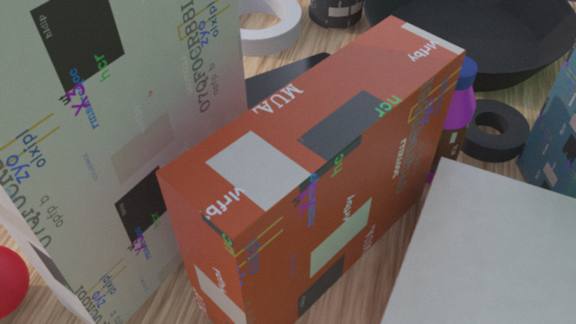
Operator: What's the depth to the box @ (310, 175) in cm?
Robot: approx. 26.7 centimetres
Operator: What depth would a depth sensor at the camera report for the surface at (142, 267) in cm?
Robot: approx. 36.9 centimetres
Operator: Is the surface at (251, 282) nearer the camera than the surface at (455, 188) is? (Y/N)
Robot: Y
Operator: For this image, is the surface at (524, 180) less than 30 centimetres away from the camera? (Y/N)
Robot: N
